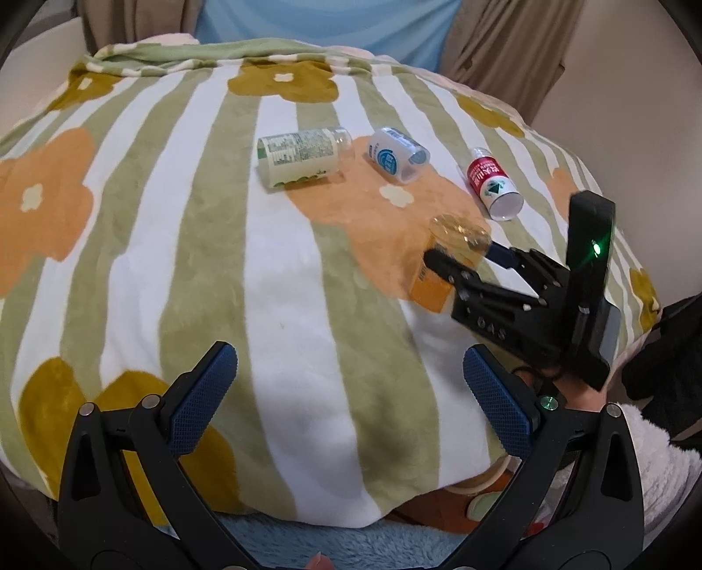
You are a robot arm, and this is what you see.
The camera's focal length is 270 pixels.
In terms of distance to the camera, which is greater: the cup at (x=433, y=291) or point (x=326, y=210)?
Point (x=326, y=210)
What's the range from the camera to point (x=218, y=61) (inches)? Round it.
18 inches
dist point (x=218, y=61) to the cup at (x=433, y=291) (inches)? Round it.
28 inches
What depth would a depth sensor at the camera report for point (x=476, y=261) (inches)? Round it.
9 inches
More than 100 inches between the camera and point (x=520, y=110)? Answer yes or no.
No
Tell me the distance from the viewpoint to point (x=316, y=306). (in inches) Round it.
9 inches
